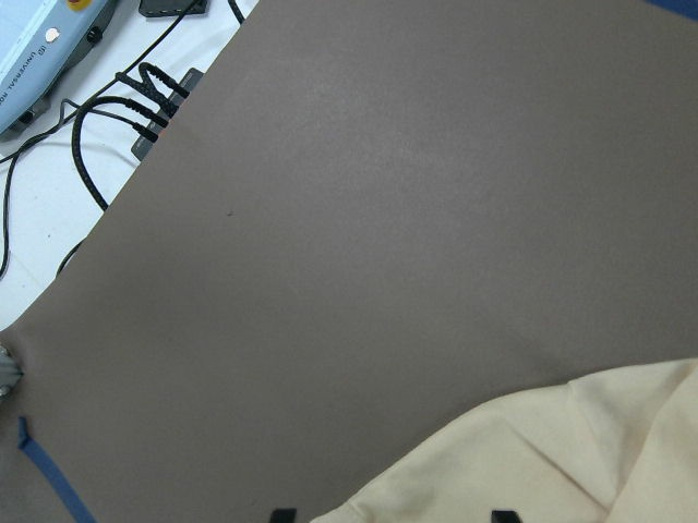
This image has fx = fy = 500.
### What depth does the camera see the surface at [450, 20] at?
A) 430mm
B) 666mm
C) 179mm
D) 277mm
D

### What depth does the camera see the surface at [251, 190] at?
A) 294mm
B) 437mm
A

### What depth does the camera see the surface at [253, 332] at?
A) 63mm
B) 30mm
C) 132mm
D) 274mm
D

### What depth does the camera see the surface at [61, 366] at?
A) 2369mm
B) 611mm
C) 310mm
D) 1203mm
C

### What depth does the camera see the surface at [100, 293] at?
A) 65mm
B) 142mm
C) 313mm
C

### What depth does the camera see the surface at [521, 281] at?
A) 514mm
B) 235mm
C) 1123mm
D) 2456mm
B

